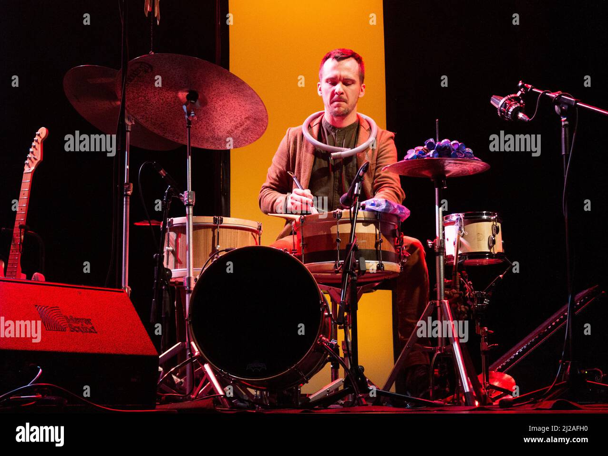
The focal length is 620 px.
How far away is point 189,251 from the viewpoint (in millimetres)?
3346

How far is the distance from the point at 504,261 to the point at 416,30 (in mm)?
2014

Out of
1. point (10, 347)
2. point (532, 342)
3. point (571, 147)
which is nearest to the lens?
point (10, 347)

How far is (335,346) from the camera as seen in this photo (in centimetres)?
297

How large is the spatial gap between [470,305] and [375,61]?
2178 millimetres

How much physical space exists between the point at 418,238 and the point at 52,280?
2.80 m

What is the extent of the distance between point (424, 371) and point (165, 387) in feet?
5.05

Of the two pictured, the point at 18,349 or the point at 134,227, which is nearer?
the point at 18,349

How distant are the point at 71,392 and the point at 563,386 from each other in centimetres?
183

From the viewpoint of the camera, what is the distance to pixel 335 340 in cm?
315

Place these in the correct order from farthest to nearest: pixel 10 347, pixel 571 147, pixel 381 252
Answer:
pixel 381 252 > pixel 571 147 > pixel 10 347

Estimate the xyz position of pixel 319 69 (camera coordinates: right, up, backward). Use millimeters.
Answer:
(118, 1185, -4606)

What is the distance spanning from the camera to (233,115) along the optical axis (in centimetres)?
348

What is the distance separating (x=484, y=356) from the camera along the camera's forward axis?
4.02 meters

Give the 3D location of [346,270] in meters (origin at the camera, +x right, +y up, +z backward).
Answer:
(0.21, -0.21, -3.03)

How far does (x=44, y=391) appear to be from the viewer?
2.17 meters

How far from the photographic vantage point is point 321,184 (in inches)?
172

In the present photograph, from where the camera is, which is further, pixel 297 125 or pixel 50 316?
pixel 297 125

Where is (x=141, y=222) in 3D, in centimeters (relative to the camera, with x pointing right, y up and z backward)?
(-101, 4, -381)

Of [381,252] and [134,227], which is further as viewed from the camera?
[134,227]

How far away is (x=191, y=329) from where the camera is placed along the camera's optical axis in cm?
293

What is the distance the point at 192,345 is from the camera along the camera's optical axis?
3254 millimetres

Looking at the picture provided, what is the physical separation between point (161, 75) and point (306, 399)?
1892mm
